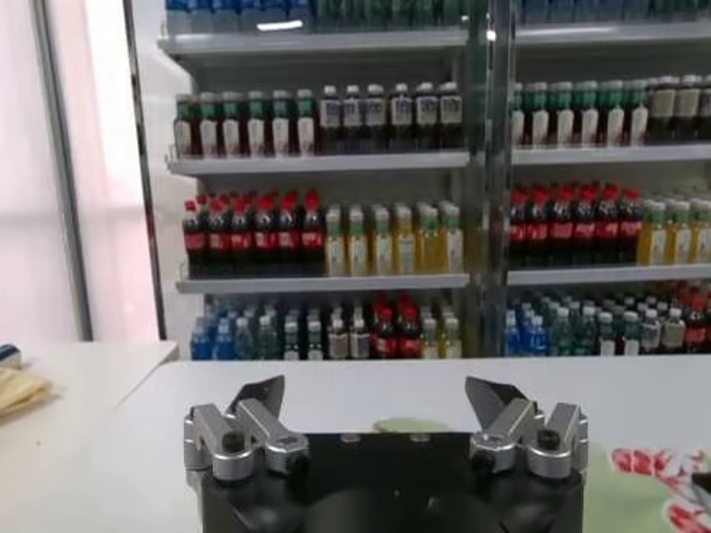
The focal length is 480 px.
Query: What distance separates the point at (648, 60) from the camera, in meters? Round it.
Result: 1.6 meters.
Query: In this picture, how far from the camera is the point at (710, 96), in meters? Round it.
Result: 1.4 meters.
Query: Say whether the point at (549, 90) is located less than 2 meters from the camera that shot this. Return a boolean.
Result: True
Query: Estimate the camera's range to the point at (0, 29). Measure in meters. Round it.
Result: 1.9 meters.
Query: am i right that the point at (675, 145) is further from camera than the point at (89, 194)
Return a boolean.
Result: False
